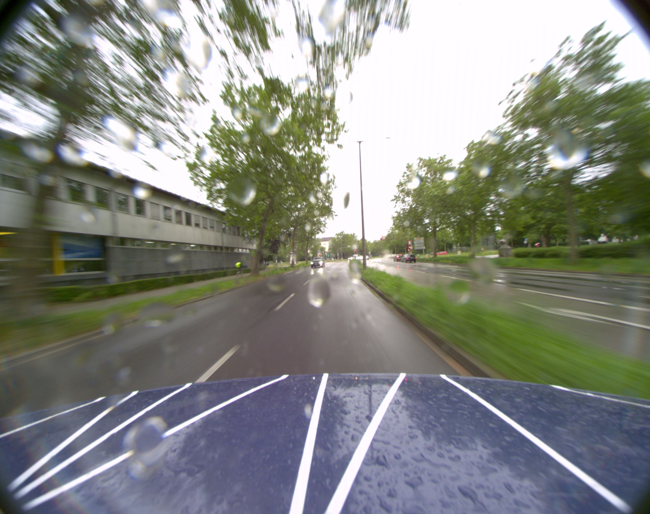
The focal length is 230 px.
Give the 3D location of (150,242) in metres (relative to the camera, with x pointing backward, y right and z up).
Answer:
(-22.11, -17.04, 1.62)

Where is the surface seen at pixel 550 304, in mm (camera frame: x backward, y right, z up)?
(-6634, 6508, -1295)

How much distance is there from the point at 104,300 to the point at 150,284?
115 inches

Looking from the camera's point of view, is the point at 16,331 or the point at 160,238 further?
the point at 160,238

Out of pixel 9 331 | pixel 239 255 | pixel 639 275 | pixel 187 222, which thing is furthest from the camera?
pixel 239 255

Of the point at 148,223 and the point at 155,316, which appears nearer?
the point at 155,316

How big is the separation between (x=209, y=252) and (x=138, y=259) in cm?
1034

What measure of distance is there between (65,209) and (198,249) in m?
24.8

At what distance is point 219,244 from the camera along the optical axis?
3100 centimetres

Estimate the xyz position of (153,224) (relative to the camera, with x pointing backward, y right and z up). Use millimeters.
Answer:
(-20638, -15644, 3188)

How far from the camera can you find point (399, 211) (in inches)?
1567

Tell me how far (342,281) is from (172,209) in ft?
64.3

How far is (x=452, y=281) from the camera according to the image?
40.5ft

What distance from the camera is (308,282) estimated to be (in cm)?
1470

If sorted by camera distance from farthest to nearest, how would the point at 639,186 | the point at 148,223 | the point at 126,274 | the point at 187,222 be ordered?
the point at 187,222, the point at 148,223, the point at 126,274, the point at 639,186

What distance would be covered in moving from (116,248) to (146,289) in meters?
5.94

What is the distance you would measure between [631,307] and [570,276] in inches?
412

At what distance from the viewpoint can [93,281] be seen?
16.1 meters

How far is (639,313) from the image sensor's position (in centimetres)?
528

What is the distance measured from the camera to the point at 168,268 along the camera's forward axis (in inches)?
893

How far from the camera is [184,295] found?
34.9 ft

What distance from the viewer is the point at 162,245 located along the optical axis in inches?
1020

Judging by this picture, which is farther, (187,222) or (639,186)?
(187,222)
